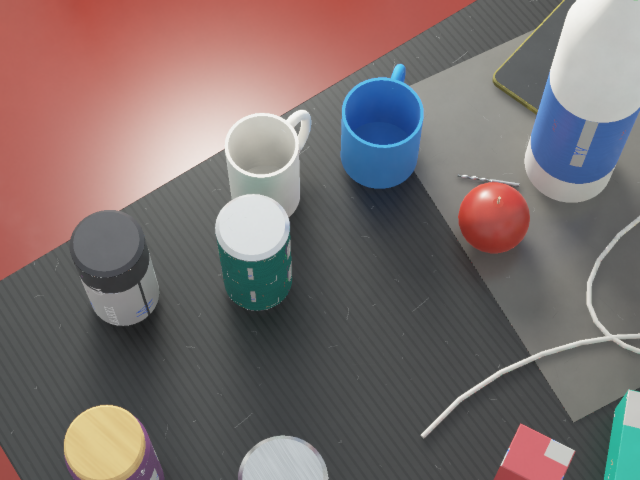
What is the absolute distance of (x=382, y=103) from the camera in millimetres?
1259

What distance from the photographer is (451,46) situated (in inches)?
52.71

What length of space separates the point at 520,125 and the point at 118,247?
446 millimetres

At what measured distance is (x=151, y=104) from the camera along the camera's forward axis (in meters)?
2.230

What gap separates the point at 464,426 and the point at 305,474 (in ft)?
0.645

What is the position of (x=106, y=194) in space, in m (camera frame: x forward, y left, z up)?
(2.152, 0.365, 0.078)

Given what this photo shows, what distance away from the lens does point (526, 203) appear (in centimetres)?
120.4

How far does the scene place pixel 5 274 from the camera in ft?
6.849

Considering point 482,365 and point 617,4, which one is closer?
point 617,4

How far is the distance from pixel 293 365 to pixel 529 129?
0.351 m

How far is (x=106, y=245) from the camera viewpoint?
1102 mm

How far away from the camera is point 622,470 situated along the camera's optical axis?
108.1 centimetres

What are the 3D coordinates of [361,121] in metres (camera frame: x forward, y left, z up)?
(1.282, -0.042, 0.121)

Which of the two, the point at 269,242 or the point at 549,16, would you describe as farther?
the point at 549,16

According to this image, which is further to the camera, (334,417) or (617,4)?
(334,417)

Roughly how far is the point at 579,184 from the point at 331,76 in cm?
108.6

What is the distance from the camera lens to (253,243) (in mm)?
1103
